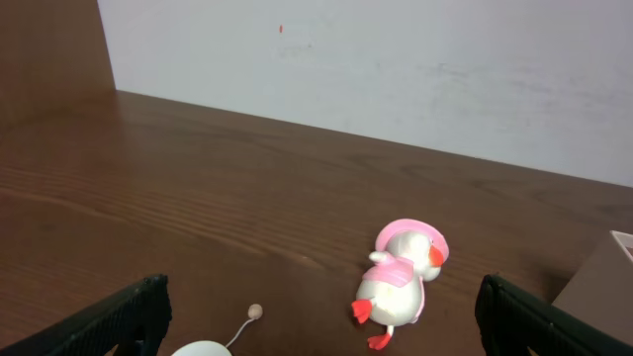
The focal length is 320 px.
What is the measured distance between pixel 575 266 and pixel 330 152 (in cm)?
35.9

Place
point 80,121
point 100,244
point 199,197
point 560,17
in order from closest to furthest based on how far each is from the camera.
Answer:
point 100,244
point 199,197
point 560,17
point 80,121

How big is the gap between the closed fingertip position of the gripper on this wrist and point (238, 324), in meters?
0.20

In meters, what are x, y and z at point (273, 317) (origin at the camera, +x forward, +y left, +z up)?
(0.270, 0.038, -0.117)

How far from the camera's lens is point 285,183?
0.45 meters

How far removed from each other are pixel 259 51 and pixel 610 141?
62.6 cm

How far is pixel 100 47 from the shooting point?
2.034ft

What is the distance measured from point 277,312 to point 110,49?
640 millimetres

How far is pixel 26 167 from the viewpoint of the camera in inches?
15.96

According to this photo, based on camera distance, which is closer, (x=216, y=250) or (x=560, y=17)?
(x=216, y=250)

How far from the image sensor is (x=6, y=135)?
467 millimetres

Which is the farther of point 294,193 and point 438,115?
point 438,115

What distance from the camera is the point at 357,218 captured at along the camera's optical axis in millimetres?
399

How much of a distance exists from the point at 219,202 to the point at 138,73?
42.6 centimetres

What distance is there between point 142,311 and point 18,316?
0.25 m

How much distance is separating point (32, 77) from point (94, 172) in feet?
0.84

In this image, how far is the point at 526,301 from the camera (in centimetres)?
7.5

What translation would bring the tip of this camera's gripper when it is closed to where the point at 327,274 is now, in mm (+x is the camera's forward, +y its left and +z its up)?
(222, -10, -61)

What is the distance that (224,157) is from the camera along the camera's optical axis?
1.600 ft

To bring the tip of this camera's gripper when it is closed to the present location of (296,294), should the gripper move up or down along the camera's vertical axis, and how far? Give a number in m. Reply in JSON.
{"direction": "down", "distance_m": 0.072}

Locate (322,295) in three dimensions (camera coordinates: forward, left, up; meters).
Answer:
(0.296, -0.004, -0.107)

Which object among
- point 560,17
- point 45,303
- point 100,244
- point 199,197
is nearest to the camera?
point 45,303

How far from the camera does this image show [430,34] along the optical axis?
0.51 meters

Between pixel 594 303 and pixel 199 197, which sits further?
pixel 199 197

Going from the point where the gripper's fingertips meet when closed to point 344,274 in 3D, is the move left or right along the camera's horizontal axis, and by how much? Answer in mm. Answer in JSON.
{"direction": "right", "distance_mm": 27}

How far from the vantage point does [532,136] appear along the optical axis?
0.56 metres

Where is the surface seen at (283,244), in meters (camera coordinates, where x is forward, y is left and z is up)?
(0.345, 0.038, -0.071)
